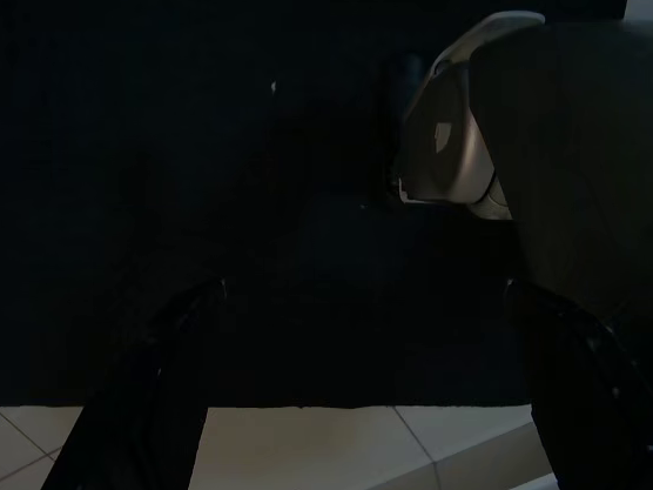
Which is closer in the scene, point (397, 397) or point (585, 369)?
point (585, 369)

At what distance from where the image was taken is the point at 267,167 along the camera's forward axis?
1.876ft

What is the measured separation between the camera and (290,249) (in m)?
0.61

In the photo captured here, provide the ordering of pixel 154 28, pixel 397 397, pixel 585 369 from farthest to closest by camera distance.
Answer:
pixel 397 397
pixel 154 28
pixel 585 369

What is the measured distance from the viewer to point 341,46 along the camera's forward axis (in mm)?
535

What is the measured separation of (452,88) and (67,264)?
540 mm

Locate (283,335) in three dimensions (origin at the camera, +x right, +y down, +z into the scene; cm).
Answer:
(-5.9, 12.4, 64.9)

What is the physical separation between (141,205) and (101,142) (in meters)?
0.09

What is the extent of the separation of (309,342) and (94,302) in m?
0.29

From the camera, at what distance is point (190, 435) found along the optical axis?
8.6 cm

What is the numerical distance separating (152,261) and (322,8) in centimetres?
36.7

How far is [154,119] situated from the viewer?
0.55 metres

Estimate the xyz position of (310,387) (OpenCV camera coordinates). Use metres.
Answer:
(-0.023, 0.208, 0.689)

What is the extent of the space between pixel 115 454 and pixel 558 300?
80 mm

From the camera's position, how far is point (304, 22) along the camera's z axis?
20.67 inches

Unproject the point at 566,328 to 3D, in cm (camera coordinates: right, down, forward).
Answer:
(4.2, 1.5, 8.1)

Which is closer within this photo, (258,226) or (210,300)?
(210,300)

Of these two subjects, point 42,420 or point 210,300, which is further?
point 42,420

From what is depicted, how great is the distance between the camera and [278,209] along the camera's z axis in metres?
0.59

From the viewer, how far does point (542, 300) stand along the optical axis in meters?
0.09

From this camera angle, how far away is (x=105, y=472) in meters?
0.06

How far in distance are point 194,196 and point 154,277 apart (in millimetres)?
121

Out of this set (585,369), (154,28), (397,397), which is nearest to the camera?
(585,369)
